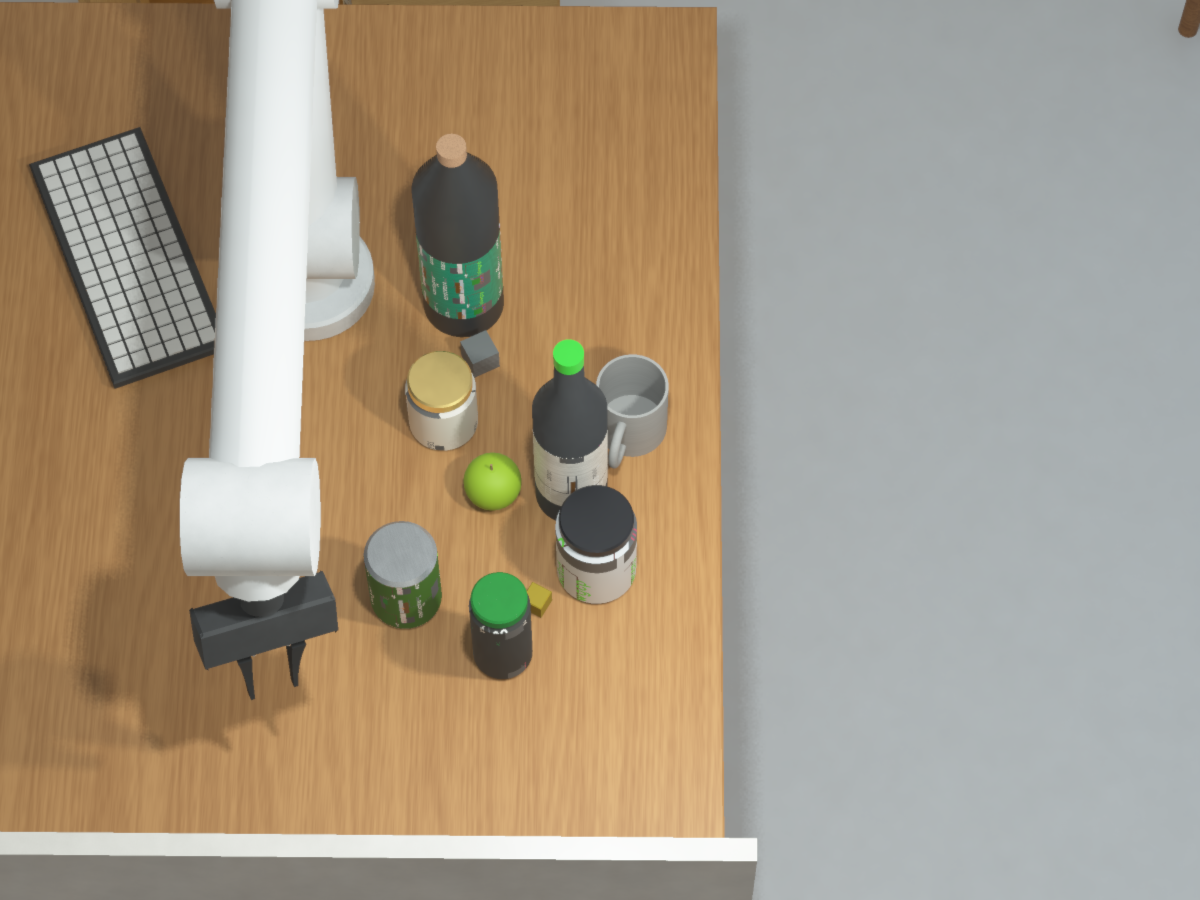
Operator: The keyboard at (127, 256) — depth? Reply in plain English.
Robot: The keyboard at (127, 256) appears at a camera distance of 3.4 metres.
Operator: What's the range from the camera to the spot at (490, 622)? Reply in plain English.
Robot: The camera is separated from the spot at (490, 622) by 3.0 metres.
Operator: At what distance from the camera does the spot at (631, 508) appear? Reply in plain English.
Robot: From where the picture was taken, the spot at (631, 508) is about 3.1 metres away.
Operator: If you measured straight from the mug at (634, 406) to the keyboard at (127, 256) with a ruler, what would you get? Reply in plain English.
Robot: The straight-line distance between the mug at (634, 406) and the keyboard at (127, 256) is 0.6 metres.
